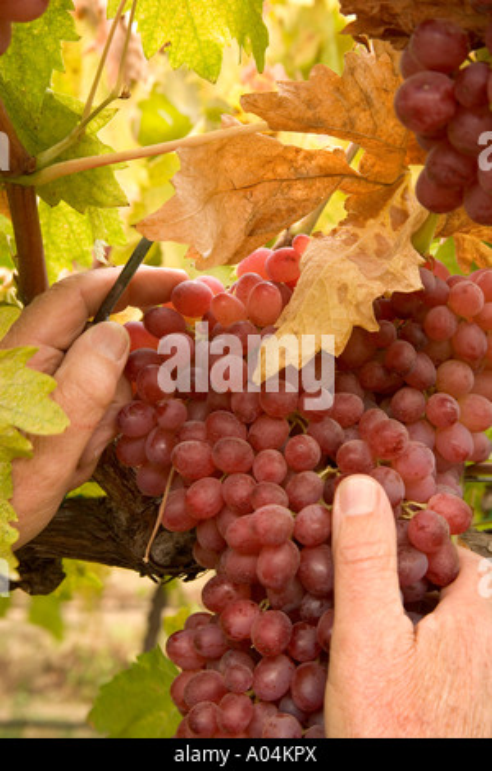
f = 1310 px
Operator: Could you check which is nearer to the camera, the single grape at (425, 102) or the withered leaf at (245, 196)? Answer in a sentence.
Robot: The single grape is closer.
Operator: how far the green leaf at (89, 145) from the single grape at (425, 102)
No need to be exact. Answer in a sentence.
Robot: The distance is about 21cm.
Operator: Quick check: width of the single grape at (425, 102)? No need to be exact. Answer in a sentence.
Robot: I'd estimate 2cm.
